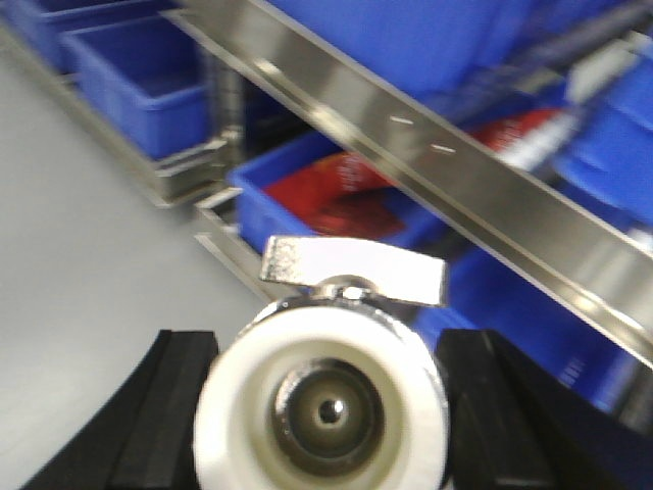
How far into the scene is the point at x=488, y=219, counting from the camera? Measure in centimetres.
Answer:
It's 56.2 cm away.
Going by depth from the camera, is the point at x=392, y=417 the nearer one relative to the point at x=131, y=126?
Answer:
Yes.
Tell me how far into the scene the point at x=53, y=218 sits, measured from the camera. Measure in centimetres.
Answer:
About 140.2 cm.
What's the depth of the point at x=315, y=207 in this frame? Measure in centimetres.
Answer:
Estimated at 128.1 cm.
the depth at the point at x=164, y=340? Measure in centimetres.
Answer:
I'd say 12.1 cm.
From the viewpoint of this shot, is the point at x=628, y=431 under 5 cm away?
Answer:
No.
